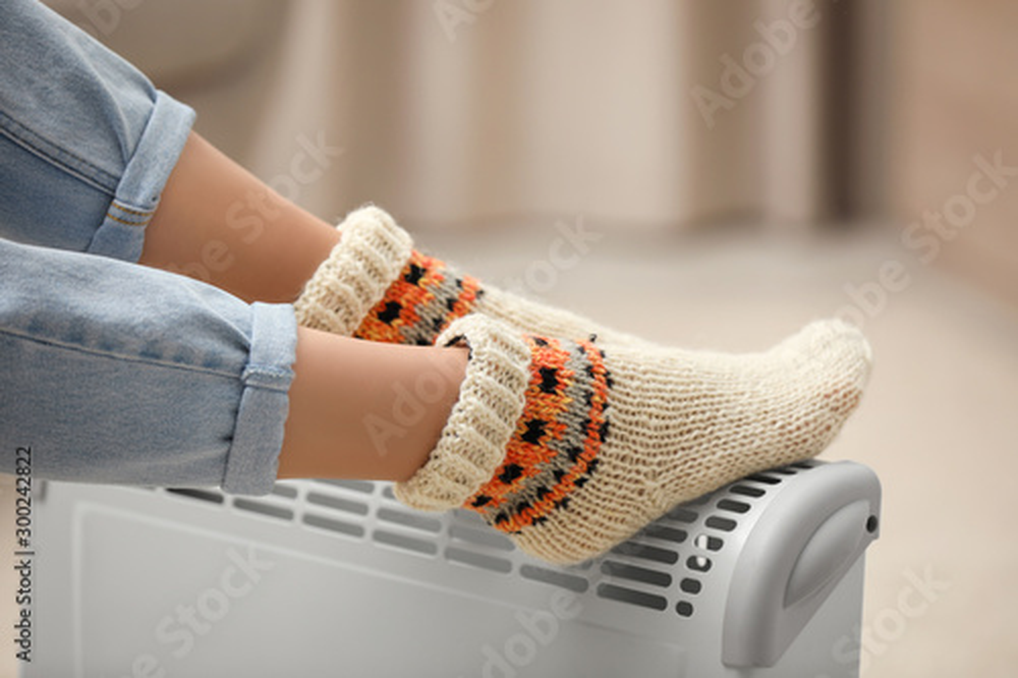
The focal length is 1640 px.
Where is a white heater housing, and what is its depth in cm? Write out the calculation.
Location: (444, 585)
Endpoints: (35, 585), (860, 585)
Apparent size = 860 - 35 = 825 px
Actual size ≈ 54.0 cm
Depth = focal length * actual size / apparent size = 1640 * 54.0 / 825 = 107.3 cm
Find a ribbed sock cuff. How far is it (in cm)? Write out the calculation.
Location: (473, 416)
Endpoints: (438, 510), (505, 326)
Apparent size = sqrt((505 - 438)^2 + (510 - 326)^2) = 196 px
Actual size ≈ 11.3 cm
Depth = focal length * actual size / apparent size = 1640 * 11.3 / 196 = 94.6 cm
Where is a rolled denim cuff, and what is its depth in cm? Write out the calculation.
Location: (263, 402)
Endpoints: (247, 493), (277, 304)
Apparent size = sqrt((277 - 247)^2 + (493 - 304)^2) = 191 px
Actual size ≈ 10.4 cm
Depth = focal length * actual size / apparent size = 1640 * 10.4 / 191 = 89.3 cm
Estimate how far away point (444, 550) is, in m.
1.06
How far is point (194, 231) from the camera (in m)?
1.03
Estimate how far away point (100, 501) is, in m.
1.19
